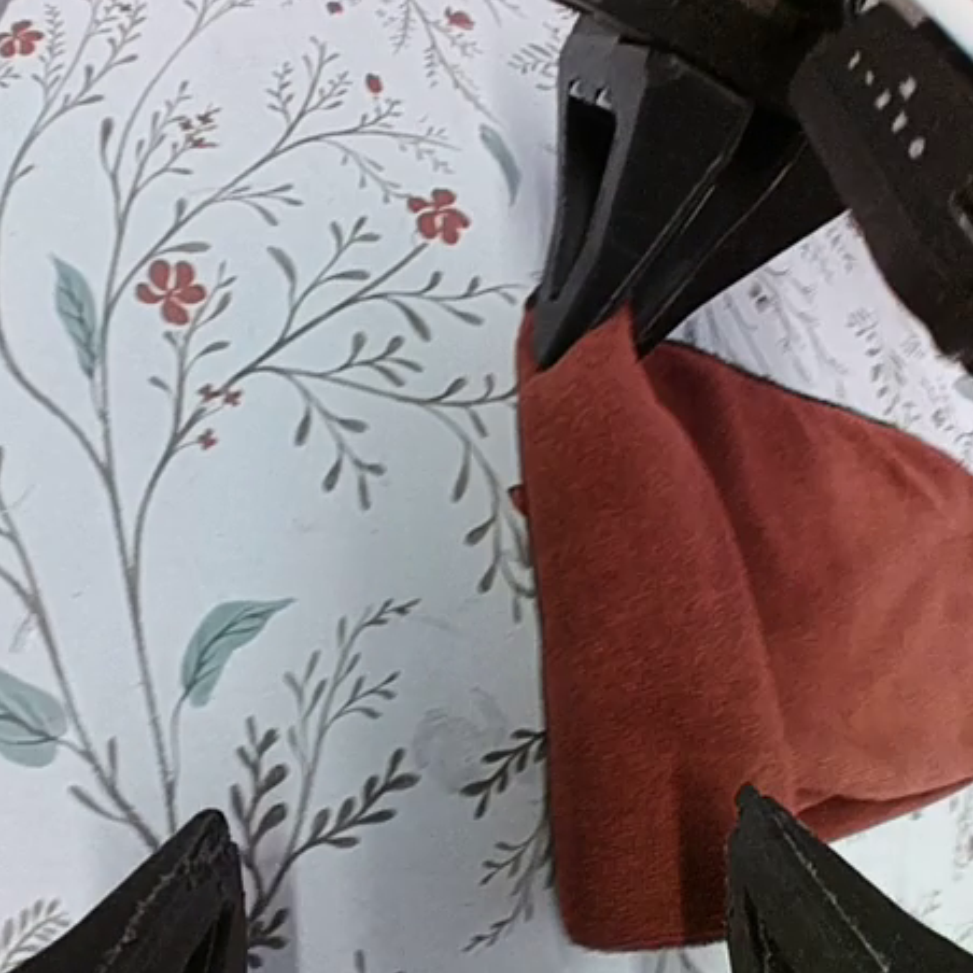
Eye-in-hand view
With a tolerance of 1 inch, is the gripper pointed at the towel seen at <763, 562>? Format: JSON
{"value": false}

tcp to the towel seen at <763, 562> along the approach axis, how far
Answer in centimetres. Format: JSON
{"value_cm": 10.1}

